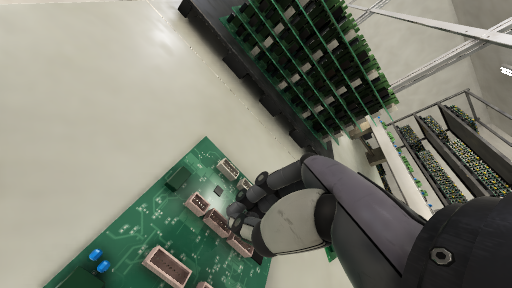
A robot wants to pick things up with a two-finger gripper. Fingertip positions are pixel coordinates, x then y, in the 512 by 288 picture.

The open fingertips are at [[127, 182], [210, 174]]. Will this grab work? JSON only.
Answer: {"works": true}

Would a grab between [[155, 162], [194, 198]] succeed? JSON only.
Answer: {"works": false, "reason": "blocked"}

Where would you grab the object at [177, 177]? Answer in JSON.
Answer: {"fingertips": [[133, 193], [207, 171]]}

